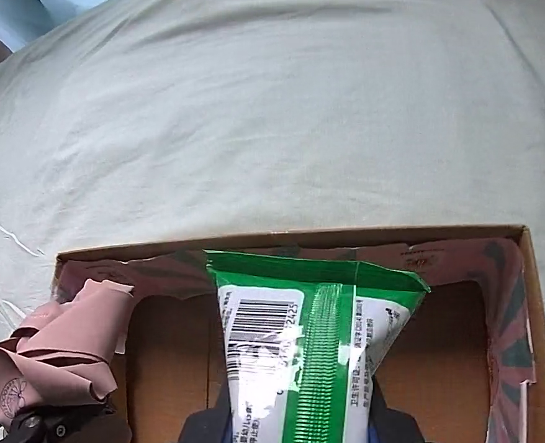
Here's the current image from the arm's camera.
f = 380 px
Distance of the surface at column 85, row 174 from the lens?
=> 399 millimetres
Determine whether the pale green bed sheet at column 359, row 110 is positioned farther from the camera than the surface at column 478, row 397.
=> yes
Find the distance between the surface at column 182, row 227 and the camera.
=> 331 millimetres
hey which is further back, the surface at column 532, row 60 or the surface at column 288, row 4
=> the surface at column 288, row 4
How far away does the surface at column 492, row 336 sit from the point where this was shot?
=> 213 millimetres
Could you estimate how far the surface at column 432, row 189 is from the camera?
=> 281 millimetres
Measure how far the pale green bed sheet at column 359, row 110 and the surface at column 288, row 4 are from each other.
=> 188 millimetres
